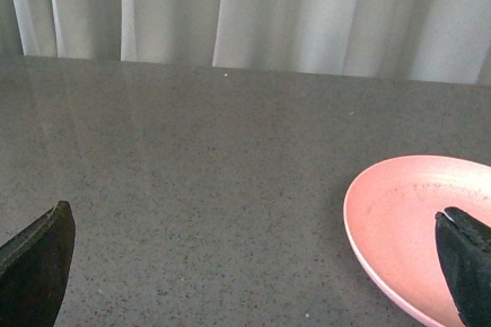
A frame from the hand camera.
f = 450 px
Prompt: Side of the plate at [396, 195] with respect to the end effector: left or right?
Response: Right

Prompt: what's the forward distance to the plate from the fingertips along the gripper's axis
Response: 28.6 cm

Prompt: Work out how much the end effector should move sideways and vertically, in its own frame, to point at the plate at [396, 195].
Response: Right by 18.4 cm, then down by 22.3 cm

